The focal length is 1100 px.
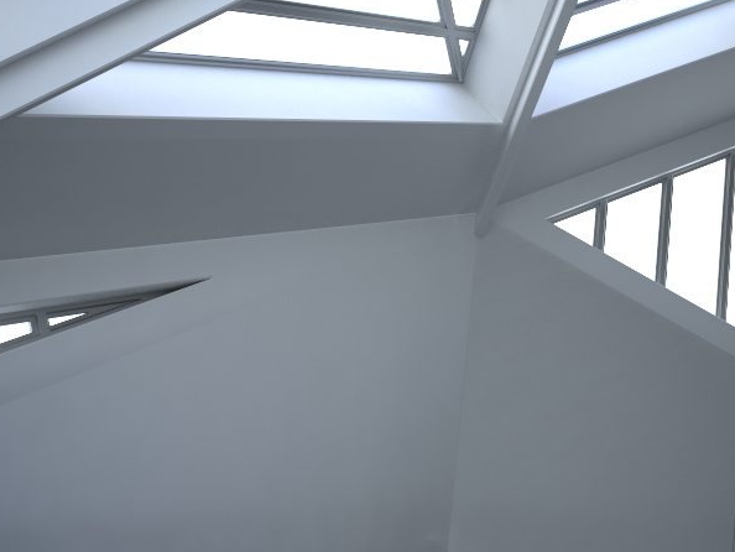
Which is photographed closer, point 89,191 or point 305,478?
point 89,191

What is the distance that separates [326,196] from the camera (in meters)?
15.3

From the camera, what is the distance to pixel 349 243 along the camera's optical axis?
16288mm

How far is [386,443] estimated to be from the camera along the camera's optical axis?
1678cm

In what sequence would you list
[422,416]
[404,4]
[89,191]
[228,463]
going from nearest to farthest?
[89,191] → [228,463] → [404,4] → [422,416]

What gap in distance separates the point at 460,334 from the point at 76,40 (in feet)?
31.8

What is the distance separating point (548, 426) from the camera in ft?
61.3

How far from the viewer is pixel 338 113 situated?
14367 millimetres

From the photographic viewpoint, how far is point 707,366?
19377 mm

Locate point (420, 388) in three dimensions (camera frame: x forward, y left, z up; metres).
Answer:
(17.51, -0.84, -1.79)

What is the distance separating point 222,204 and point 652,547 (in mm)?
10016

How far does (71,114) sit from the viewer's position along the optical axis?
11.2 m

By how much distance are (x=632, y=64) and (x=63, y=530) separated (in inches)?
458

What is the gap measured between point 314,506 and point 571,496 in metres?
5.30

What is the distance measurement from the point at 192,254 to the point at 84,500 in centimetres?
335

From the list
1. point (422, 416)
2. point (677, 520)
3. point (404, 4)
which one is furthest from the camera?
point (677, 520)

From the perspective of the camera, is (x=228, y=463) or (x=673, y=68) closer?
(x=228, y=463)

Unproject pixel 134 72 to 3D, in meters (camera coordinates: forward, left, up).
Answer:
(12.47, 2.55, 2.23)

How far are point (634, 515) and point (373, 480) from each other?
17.0ft

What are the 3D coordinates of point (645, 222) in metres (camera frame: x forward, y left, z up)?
(20.24, -5.19, 1.01)

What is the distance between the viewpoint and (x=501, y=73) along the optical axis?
1675cm

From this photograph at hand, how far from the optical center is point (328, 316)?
51.7 ft

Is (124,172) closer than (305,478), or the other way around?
(124,172)
